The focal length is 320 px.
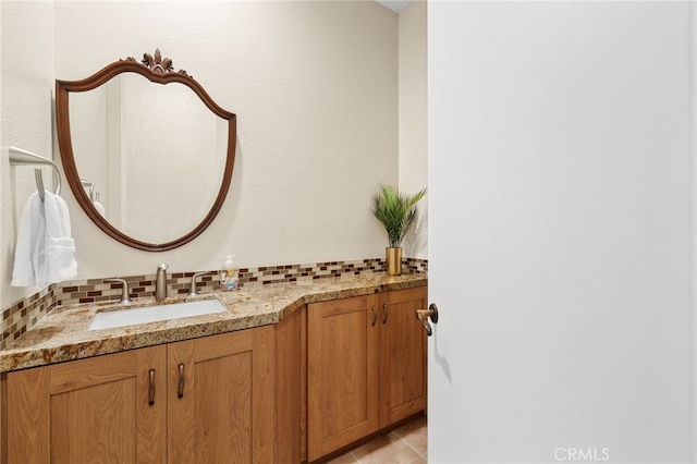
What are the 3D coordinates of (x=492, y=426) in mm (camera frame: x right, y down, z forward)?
(349, 470, 785)

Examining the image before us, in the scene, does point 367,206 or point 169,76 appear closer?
point 169,76

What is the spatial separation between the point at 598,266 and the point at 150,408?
1.40 meters

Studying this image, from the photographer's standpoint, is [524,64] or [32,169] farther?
[32,169]

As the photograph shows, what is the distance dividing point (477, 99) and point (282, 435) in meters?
1.57

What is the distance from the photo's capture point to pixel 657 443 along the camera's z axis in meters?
0.51

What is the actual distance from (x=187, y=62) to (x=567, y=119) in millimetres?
1860

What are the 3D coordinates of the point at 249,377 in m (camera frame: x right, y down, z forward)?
(-0.41, 0.60, 1.34)

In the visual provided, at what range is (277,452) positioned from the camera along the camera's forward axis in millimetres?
1468

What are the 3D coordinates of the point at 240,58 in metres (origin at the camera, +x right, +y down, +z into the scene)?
(-0.64, -1.03, 1.92)

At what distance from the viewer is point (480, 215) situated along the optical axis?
82 centimetres

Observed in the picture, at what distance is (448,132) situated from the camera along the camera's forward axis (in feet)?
3.01

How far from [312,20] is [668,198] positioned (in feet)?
7.59

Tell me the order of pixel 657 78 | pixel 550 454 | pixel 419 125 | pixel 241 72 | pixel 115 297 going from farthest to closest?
pixel 419 125 → pixel 241 72 → pixel 115 297 → pixel 550 454 → pixel 657 78

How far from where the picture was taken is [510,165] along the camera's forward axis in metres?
0.74

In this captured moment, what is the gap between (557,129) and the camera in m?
0.64

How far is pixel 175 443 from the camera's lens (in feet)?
3.91

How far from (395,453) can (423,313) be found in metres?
1.33

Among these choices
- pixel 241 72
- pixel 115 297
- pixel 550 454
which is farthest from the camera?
pixel 241 72

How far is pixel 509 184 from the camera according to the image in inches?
29.3

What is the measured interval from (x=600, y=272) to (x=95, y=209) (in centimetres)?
191

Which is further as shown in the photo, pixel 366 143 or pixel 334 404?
pixel 366 143

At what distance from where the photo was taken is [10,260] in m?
1.10
